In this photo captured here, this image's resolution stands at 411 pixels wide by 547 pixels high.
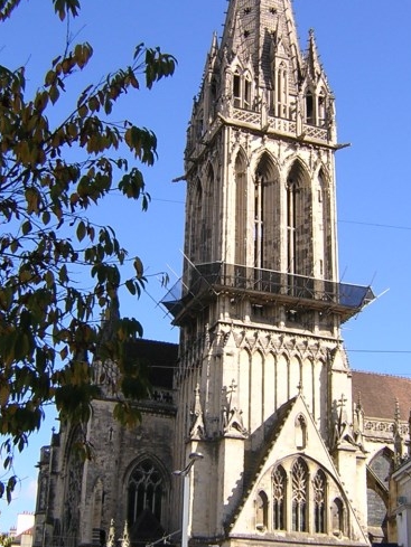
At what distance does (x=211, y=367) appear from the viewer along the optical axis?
39.5 m

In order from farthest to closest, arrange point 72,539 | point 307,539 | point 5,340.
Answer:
point 72,539 → point 307,539 → point 5,340

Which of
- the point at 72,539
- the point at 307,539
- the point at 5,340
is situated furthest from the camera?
the point at 72,539

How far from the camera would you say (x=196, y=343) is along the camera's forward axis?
42464 mm

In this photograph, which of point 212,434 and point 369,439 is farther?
point 369,439

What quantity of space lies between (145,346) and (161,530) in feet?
36.4

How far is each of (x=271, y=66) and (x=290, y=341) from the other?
1535 cm

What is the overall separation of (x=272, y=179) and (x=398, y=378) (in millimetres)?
16080

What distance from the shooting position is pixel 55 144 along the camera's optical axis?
8621mm

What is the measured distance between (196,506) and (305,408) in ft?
19.3

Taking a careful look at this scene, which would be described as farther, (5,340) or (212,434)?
(212,434)

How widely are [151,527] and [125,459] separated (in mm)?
3308

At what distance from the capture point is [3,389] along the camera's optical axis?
7920 millimetres

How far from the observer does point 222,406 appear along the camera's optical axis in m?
38.2

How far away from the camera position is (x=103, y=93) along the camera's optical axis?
8.94 meters

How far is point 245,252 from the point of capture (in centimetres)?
4262

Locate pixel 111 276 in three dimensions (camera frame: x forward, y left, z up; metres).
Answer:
(7.96, 0.79, -0.03)

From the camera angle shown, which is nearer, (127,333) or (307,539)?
(127,333)

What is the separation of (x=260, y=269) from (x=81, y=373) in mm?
33895

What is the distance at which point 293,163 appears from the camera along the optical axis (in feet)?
150

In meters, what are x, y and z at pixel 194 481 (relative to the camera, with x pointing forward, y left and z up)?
(37.18, 0.45, -8.30)

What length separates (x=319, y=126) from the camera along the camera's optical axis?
47.0 metres

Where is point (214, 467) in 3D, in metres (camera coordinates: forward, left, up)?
(37.75, -0.36, -7.85)
